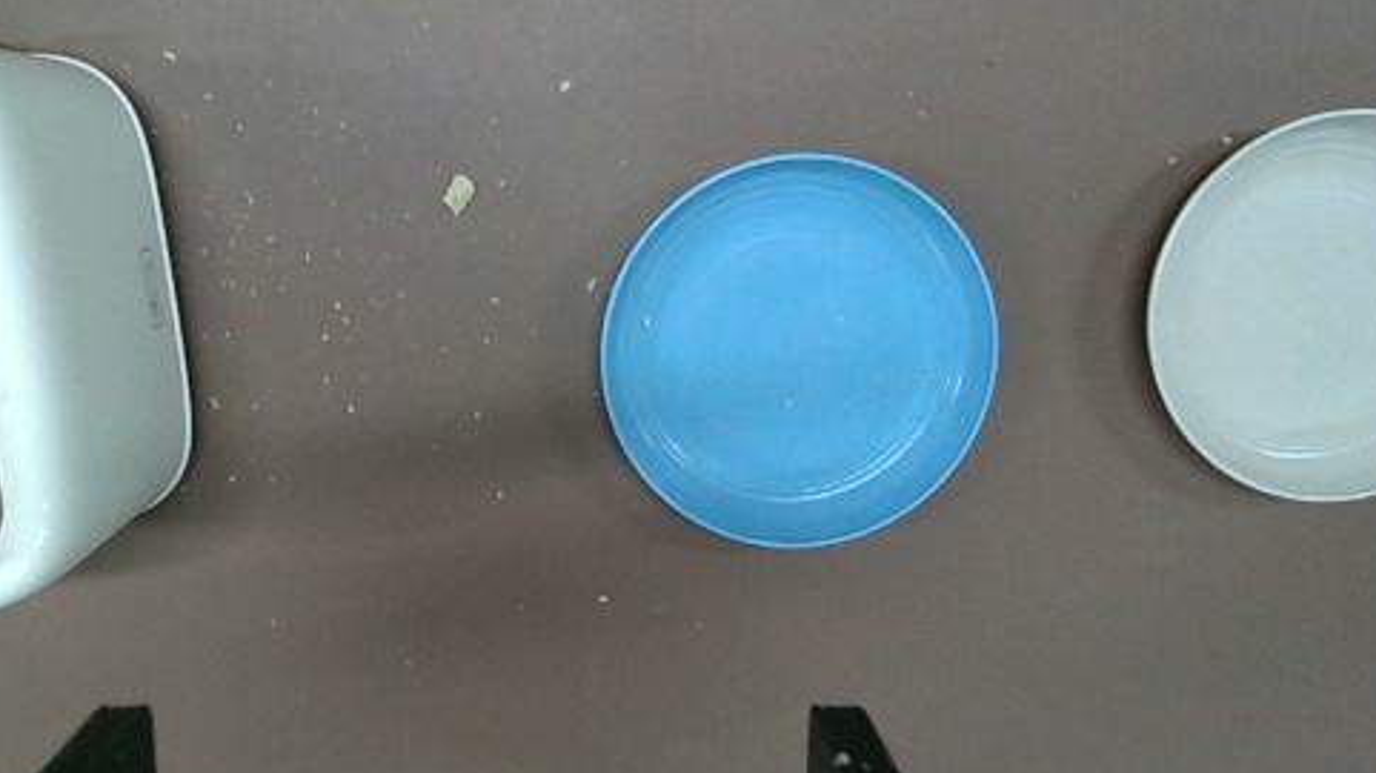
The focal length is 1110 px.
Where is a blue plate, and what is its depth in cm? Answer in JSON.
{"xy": [796, 350], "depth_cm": 56.8}
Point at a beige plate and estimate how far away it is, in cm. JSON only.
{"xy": [1314, 310], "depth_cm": 56.6}
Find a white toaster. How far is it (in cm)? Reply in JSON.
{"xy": [58, 299], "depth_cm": 43.0}
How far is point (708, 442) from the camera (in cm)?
57.3
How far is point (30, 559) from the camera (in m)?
0.419
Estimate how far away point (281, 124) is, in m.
0.554
